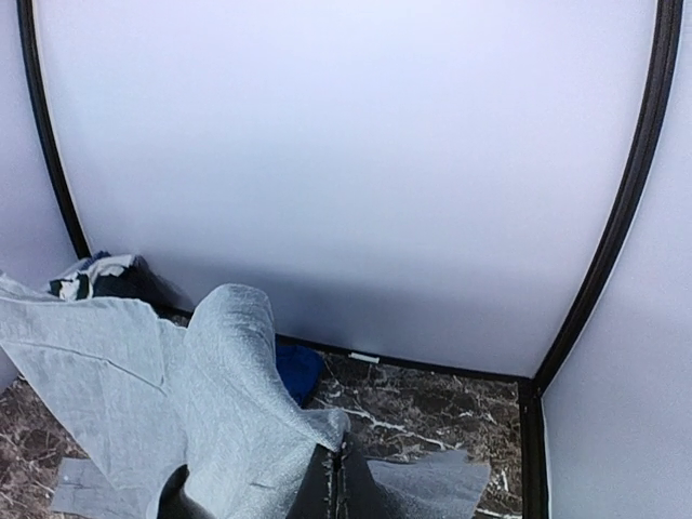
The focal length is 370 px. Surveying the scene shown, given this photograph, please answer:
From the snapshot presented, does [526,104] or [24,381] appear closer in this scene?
[526,104]

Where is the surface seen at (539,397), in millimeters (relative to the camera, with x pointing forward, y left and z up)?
(687, -442, -299)

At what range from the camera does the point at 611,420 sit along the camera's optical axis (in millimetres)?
402

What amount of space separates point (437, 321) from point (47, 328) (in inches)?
24.98

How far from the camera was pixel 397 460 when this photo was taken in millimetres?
561

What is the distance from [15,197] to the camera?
2.117 feet

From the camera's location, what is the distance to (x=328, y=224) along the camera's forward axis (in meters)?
0.643

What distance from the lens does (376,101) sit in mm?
507

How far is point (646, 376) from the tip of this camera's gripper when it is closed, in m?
0.486

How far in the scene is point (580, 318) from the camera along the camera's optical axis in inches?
22.62

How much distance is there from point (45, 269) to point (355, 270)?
809 mm

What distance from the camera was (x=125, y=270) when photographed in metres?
0.770

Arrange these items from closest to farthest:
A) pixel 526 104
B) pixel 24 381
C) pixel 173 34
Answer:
pixel 526 104 → pixel 173 34 → pixel 24 381

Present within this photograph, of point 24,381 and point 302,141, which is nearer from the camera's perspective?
point 302,141

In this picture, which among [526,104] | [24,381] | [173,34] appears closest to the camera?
[526,104]

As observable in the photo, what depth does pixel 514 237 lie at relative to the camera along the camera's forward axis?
56.2 centimetres

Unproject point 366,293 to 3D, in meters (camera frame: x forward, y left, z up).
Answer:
(0.703, -0.056, -0.064)

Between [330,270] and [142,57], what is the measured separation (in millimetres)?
543

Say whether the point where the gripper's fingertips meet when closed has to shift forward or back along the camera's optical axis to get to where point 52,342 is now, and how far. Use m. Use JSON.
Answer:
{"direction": "forward", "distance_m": 0.183}

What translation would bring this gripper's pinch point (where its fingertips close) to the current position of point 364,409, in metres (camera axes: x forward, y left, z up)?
(0.557, -0.053, -0.225)

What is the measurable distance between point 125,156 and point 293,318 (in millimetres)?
506

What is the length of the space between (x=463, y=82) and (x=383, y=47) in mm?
123

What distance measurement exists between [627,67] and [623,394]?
0.465m

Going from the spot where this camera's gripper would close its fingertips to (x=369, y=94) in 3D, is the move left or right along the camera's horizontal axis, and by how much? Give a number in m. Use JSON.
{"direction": "right", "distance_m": 0.048}

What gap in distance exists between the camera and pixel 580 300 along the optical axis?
57.1cm

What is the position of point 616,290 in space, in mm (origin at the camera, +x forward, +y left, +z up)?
(478, -452, -49)
